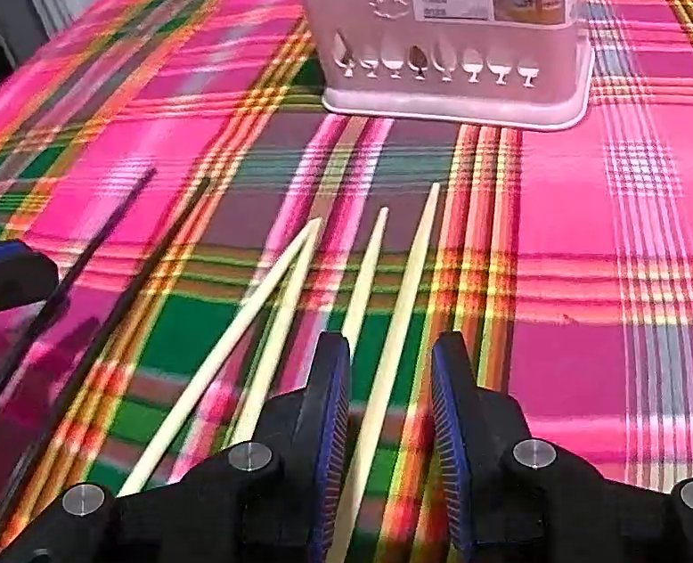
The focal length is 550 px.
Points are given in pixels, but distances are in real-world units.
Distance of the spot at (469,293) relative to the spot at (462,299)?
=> 4 millimetres
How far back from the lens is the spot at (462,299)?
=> 195 millimetres
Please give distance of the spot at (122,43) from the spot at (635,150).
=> 468 millimetres
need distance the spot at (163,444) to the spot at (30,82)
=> 475 millimetres
